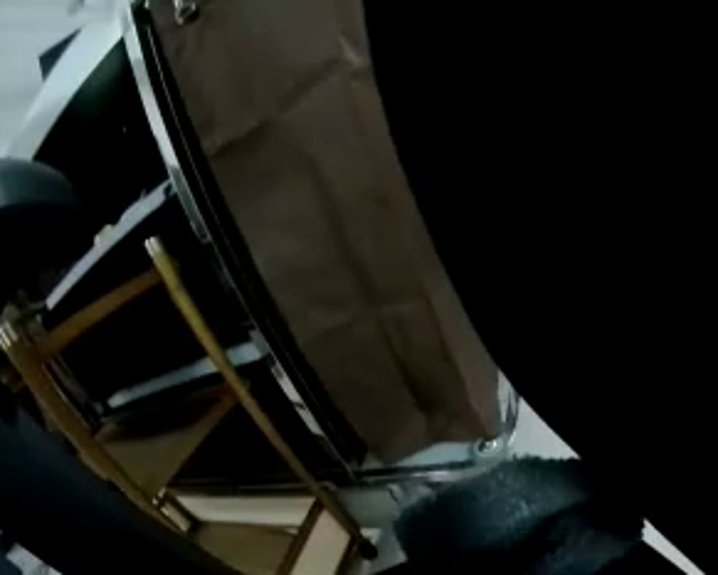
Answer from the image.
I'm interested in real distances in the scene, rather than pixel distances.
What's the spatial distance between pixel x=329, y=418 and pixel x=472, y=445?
Around 25.9 cm.
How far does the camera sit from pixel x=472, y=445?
Around 59.6 cm.
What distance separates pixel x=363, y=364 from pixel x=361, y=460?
Around 21.4 cm.
